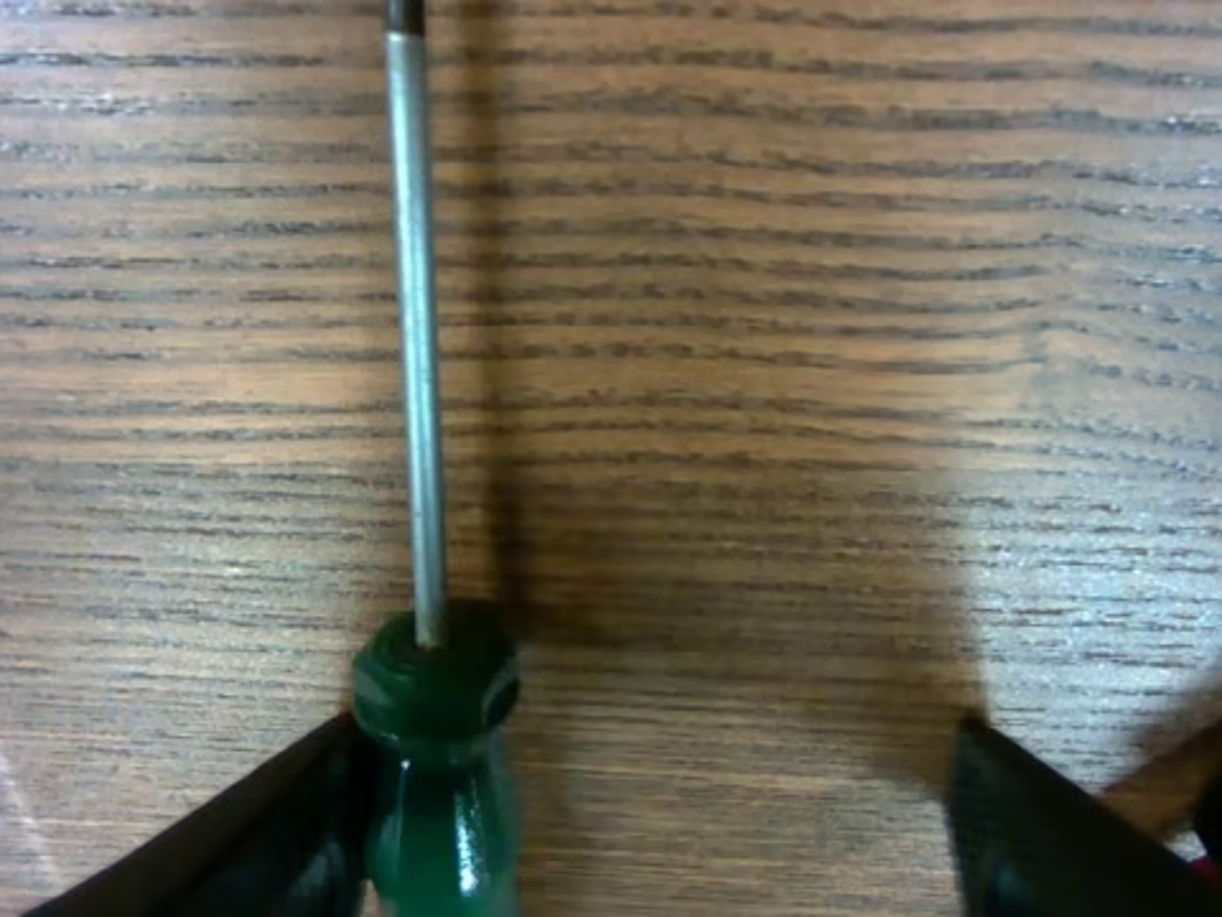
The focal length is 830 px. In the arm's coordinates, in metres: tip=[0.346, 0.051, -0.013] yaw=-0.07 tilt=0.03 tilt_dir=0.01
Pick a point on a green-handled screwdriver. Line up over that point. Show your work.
Green-handled screwdriver: pixel (439, 750)
Where the gripper would land: (654, 748)
Offset right in the image ≈ -0.022 m
Offset up in the image ≈ 0.010 m
Image right, in the arm's axes = (cos(yaw), sin(yaw)) = (cos(-0.07), sin(-0.07)) = (0.998, -0.070)
Image up, in the arm's axes = (-sin(yaw), cos(yaw)) = (0.070, 0.998)
Move = offset right × image right + offset up × image up = -0.022 × (0.998, -0.070) + 0.010 × (0.070, 0.998) = (-0.021, 0.012) m
Target = tip + move = (0.346, 0.051) + (-0.021, 0.012) = (0.325, 0.063) m
Length of the move = √((-0.021)² + 0.012²) = 0.024 m
Lined up before moving (within 0.02 m)? 0.024 ≥ 0.02, so no
